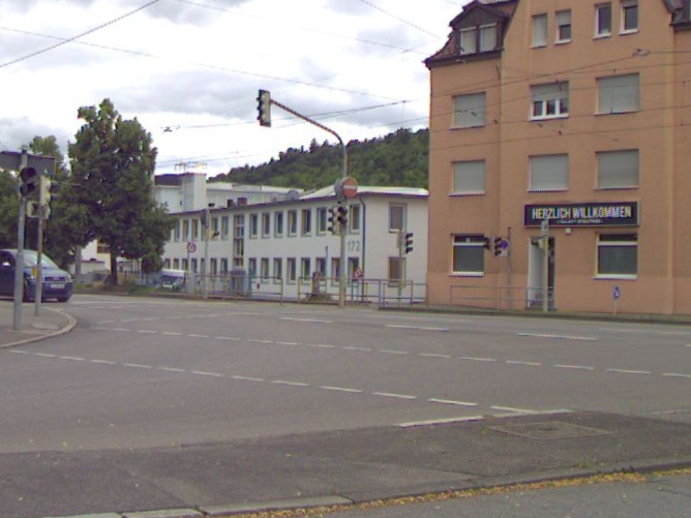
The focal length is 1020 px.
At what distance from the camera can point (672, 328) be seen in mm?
20724

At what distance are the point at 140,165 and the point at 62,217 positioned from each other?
23.0 ft

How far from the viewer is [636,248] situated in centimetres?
4723

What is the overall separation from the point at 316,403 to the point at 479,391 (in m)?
2.11

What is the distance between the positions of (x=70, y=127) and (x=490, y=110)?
34.4 m

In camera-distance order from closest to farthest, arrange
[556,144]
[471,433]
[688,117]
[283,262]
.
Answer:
[471,433] < [688,117] < [556,144] < [283,262]

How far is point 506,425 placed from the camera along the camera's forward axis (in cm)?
867

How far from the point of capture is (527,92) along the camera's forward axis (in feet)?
165

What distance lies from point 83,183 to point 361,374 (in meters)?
61.6

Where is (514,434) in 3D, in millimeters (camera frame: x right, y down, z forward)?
(1201, 1260, 8154)

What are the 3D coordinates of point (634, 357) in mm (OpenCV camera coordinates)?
(3759, 1258, 15058)

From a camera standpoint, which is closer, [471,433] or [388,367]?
[471,433]

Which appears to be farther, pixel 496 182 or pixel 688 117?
pixel 496 182

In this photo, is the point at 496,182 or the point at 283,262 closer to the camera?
the point at 496,182

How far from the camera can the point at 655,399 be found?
11049 mm

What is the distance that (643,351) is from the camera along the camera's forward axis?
1586 centimetres

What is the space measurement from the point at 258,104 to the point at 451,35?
2493 cm

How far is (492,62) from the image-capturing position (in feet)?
168

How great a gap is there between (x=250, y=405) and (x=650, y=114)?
40235 millimetres

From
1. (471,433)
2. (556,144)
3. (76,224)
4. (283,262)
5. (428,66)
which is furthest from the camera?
(283,262)

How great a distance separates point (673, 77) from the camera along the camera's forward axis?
4674 centimetres

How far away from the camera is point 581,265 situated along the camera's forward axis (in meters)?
48.5

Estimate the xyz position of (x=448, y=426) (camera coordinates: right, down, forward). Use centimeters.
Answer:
(76, 128, 856)
